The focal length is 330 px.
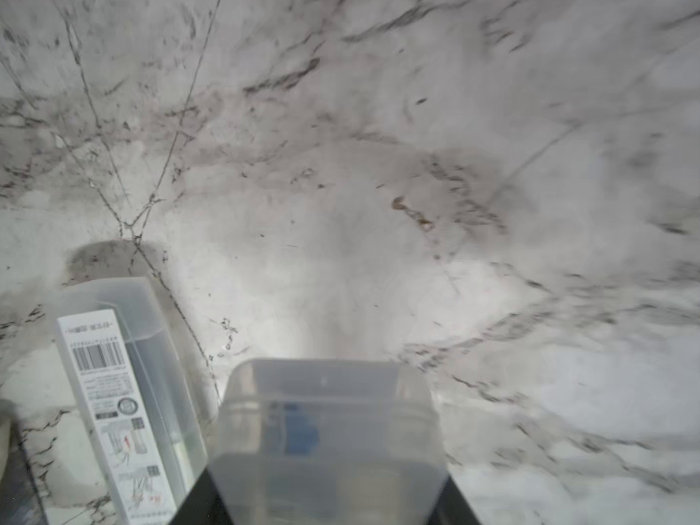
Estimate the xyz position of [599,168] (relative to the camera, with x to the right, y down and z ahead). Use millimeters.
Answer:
(98, -35, 138)

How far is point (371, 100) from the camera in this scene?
129 millimetres

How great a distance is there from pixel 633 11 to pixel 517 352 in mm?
128

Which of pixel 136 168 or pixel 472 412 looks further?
pixel 472 412

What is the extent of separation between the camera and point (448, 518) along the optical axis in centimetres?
7.1

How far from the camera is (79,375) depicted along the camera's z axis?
12.8cm

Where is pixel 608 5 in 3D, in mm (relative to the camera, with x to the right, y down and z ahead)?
(94, -87, 128)

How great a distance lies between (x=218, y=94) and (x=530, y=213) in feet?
0.43

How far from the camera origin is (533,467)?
0.533 feet

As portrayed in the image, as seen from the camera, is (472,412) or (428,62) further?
(472,412)

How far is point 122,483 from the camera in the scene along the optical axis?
0.14 metres

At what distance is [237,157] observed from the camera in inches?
5.15

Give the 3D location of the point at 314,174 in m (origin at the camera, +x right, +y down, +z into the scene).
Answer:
(-0.015, -0.033, 0.133)

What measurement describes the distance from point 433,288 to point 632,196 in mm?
85

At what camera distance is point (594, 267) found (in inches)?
5.74

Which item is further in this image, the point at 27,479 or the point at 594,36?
the point at 27,479

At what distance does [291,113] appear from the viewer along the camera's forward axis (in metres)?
0.13

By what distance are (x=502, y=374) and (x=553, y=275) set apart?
0.04 metres

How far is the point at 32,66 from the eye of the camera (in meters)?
0.12
